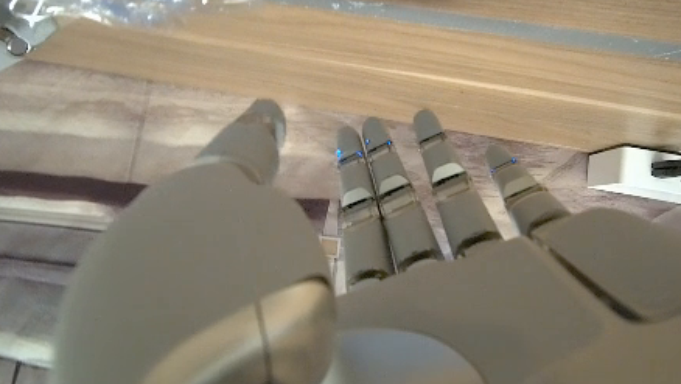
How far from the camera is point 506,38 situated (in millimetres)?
240

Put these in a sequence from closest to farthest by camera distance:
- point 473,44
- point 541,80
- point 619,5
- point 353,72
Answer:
1. point 619,5
2. point 473,44
3. point 541,80
4. point 353,72

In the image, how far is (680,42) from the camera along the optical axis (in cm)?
20.5

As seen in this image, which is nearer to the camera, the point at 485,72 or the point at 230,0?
the point at 230,0

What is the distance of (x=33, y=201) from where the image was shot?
0.54m

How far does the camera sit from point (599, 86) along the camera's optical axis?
0.28 metres

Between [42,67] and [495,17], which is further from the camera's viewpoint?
[42,67]

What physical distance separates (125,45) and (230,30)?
0.18 meters

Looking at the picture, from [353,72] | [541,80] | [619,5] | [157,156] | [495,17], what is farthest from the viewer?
[157,156]

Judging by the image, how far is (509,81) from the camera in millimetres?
306

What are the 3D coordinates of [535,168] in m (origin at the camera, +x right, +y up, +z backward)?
(0.276, 0.031, -0.470)

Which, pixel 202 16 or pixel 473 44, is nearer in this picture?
pixel 473 44

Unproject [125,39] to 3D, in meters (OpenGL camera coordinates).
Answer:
(-0.240, 0.158, -0.398)

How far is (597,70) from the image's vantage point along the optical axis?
0.842 feet

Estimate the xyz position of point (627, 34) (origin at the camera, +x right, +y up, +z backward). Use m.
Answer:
(0.185, 0.093, -0.208)

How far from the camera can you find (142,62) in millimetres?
467

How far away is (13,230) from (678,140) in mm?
887

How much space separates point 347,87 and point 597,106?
0.853ft

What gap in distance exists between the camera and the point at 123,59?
0.47 m

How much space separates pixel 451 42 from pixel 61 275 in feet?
1.94

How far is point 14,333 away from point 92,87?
1.106 ft

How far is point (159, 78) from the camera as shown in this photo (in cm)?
52.4

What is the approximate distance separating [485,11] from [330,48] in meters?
0.14
